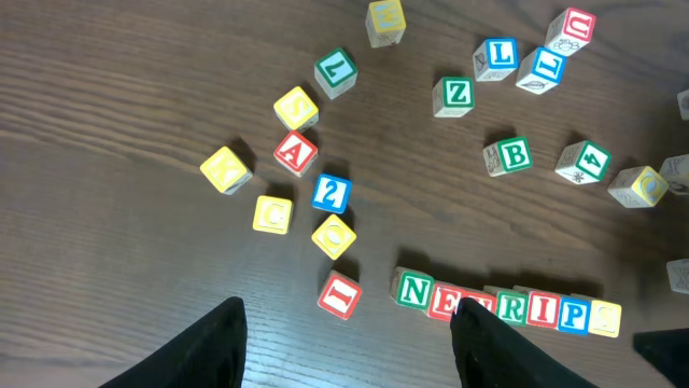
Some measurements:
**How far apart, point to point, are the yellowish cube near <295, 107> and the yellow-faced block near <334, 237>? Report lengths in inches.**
4.8 in.

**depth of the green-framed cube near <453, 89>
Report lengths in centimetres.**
32.8 cm.

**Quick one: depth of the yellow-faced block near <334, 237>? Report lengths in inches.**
12.1 in.

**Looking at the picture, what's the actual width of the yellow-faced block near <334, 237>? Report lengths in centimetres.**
2.9 cm.

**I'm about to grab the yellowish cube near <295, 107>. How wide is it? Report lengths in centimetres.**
3.2 cm.

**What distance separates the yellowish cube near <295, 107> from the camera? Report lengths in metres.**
0.314 m.

